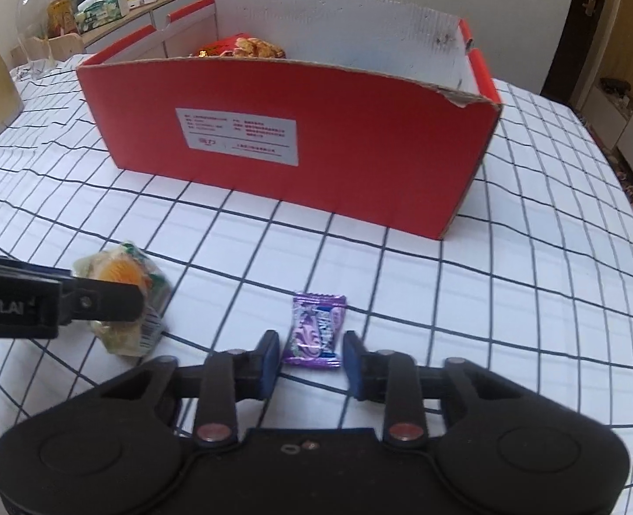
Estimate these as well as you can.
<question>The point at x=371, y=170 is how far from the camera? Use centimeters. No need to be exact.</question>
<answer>18 cm, roughly.</answer>
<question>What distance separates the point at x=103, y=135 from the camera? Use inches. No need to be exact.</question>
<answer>I'd say 9 in.</answer>
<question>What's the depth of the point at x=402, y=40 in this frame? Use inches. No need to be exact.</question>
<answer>11 in, roughly.</answer>
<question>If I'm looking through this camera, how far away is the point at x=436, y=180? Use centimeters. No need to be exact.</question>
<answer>About 17 cm from the camera.</answer>
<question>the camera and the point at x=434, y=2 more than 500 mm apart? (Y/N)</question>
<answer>Y.</answer>
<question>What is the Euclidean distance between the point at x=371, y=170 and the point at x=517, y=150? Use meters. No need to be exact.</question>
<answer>Best guess: 0.22 m.</answer>
